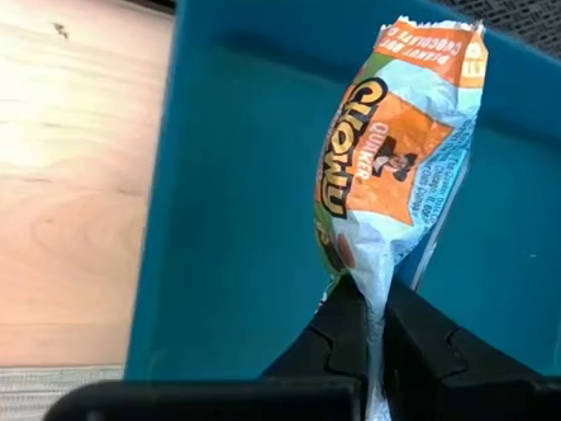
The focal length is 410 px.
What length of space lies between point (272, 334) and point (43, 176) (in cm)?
10.1

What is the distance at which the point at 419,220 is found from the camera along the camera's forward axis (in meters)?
0.088

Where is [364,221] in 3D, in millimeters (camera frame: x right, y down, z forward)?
(18, 2, 87)

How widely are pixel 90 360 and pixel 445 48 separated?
5.94 inches

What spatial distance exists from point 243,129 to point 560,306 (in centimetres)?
21.4

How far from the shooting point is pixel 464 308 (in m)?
0.205

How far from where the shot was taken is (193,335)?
0.525 ft

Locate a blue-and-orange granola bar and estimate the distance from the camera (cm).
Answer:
(399,148), 8.6 cm

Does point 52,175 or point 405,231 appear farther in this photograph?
point 52,175

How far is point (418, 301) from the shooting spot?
0.084 m

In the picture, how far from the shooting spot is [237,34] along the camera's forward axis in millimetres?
141

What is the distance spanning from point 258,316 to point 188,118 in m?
0.082

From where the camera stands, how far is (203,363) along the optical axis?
0.532ft

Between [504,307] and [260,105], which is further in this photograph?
[504,307]

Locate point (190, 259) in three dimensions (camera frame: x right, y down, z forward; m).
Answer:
(-0.033, 0.018, 0.157)

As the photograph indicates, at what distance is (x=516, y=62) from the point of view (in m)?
0.124

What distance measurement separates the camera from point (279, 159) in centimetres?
16.5

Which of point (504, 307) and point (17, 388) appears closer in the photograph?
point (17, 388)
